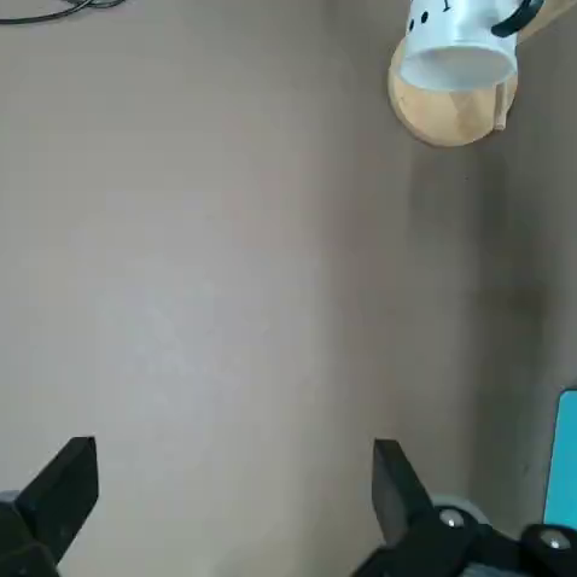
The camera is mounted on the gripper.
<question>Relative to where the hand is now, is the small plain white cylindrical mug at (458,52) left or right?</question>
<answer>Looks like right.</answer>
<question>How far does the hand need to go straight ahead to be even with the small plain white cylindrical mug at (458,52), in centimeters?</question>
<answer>Something like 24.6 centimeters.</answer>
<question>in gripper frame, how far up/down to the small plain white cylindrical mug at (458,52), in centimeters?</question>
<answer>You'd move 21.4 centimeters up.</answer>
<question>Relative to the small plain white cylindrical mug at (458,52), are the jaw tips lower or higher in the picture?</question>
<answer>The jaw tips are lower in the picture.</answer>
